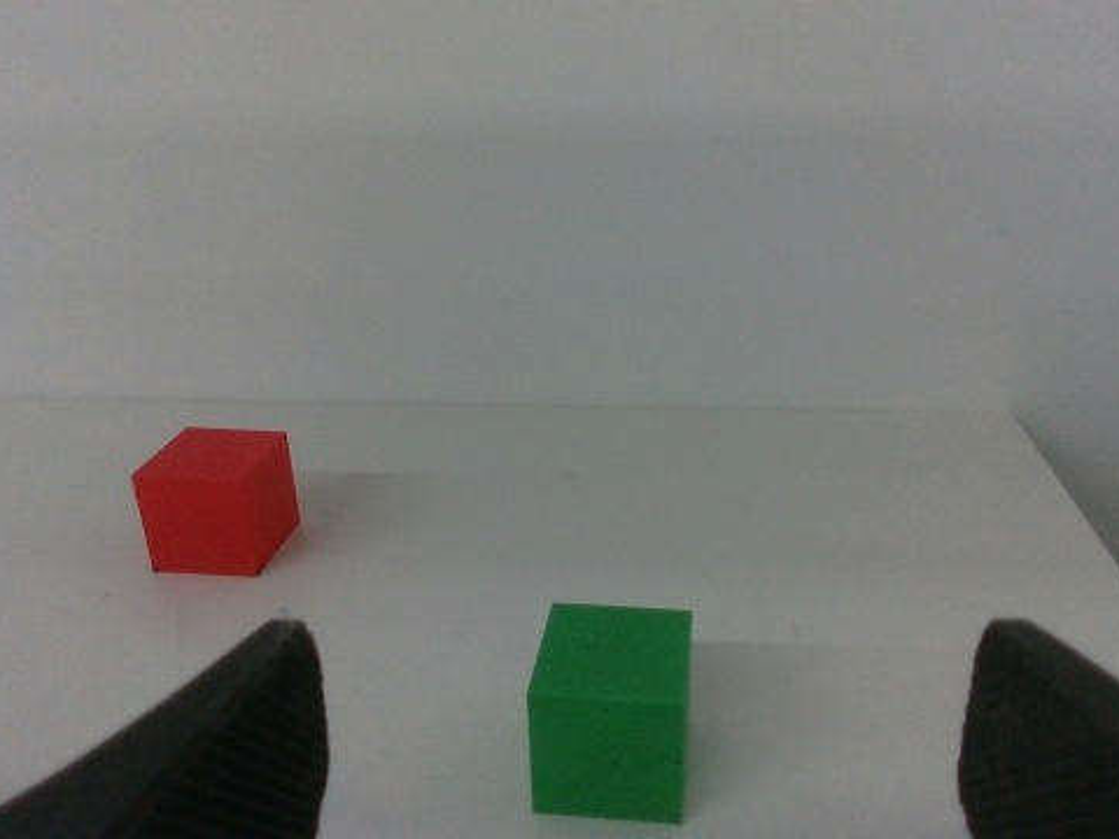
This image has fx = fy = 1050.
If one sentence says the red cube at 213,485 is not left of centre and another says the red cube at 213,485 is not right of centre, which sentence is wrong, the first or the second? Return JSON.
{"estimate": "the first"}
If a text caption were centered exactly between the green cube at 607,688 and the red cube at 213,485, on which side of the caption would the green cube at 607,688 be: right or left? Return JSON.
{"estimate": "right"}
